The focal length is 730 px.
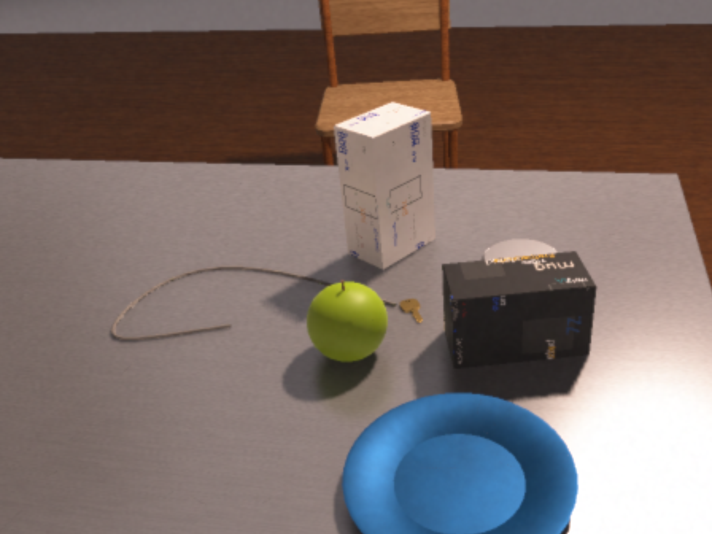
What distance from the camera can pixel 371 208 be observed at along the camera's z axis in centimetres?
79.4

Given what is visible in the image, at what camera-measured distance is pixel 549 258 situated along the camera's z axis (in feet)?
2.197

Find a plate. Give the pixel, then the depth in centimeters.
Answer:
(460, 483), 54.5 centimeters

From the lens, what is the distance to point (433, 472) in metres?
0.557

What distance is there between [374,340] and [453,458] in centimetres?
13.9

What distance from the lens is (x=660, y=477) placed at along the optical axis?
1.757 feet

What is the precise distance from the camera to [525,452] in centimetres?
56.1

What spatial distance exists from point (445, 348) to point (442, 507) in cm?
19.3

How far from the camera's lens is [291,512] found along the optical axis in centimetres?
54.4

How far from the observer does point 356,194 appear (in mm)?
802

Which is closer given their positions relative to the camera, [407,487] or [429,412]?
[407,487]

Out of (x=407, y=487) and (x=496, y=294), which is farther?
(x=496, y=294)

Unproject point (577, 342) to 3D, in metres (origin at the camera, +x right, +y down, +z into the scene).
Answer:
(0.202, 0.069, 0.655)

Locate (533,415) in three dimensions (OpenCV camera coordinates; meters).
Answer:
(0.144, 0.121, 0.585)

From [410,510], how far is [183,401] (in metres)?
0.244

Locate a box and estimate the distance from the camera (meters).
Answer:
[517,309], 0.633 meters

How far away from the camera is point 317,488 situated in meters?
0.561

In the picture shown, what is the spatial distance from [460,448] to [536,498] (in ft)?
0.250

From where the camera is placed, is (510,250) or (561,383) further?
(510,250)
